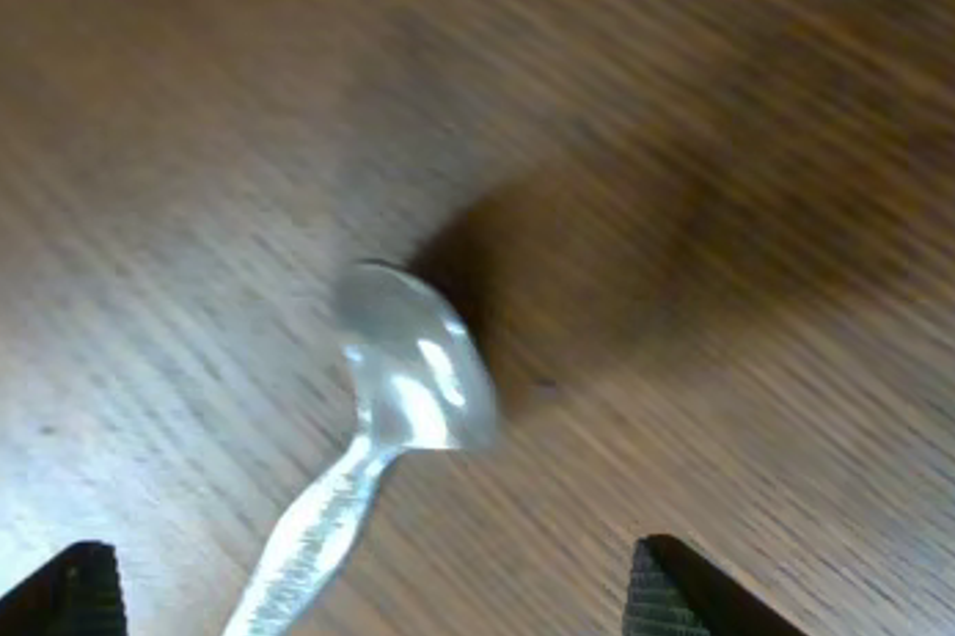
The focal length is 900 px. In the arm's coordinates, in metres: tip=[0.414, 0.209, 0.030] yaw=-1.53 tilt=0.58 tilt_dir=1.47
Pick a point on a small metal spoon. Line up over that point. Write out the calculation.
Small metal spoon: at (425, 392)
Where the gripper would land: (519, 434)
Offset right in the picture: about -0.012 m
Offset up in the picture: about 0.005 m
Picture right, in the arm's axes = (cos(yaw), sin(yaw)) = (cos(-1.53), sin(-1.53)) = (0.041, -0.999)
Picture up, in the arm's axes = (-sin(yaw), cos(yaw)) = (0.999, 0.041)
Move = offset right * picture right + offset up * picture up = -0.012 * (0.041, -0.999) + 0.005 * (0.999, 0.041) = (0.005, 0.012) m
Goal = tip + move = (0.414, 0.209) + (0.005, 0.012) = (0.419, 0.221) m
Distance to move = sqrt(0.005^2 + 0.012^2) = 0.013 m
Lined up before the move (within 0.02 m)? 0.013 < 0.02, so yes
